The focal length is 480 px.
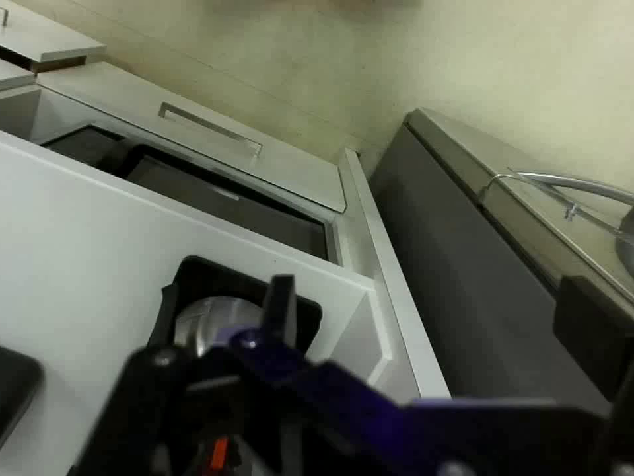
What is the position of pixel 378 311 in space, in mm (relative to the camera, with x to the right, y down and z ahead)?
(88, 105, 688)

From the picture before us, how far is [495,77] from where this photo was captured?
147.6cm

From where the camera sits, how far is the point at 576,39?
4.707 feet

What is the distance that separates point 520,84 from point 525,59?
0.073 metres

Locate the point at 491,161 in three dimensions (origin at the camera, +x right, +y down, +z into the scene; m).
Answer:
(0.369, -0.161, 1.012)

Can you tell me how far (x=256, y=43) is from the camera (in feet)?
4.646

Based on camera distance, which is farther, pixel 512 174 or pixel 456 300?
pixel 512 174

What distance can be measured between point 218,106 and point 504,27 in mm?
883

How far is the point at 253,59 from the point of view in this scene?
1.433m

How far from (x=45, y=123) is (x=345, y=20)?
0.841m

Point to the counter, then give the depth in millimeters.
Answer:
(64,231), 658 millimeters

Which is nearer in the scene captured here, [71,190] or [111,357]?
[71,190]

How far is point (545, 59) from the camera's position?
4.778ft

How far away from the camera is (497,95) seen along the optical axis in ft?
4.917

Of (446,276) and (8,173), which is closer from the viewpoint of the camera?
(8,173)

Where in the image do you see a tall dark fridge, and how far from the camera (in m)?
(454, 264), 0.847 m

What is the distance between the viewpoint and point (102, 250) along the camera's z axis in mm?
674

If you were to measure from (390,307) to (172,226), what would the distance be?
31.9 cm

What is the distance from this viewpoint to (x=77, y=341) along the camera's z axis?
73.2 centimetres
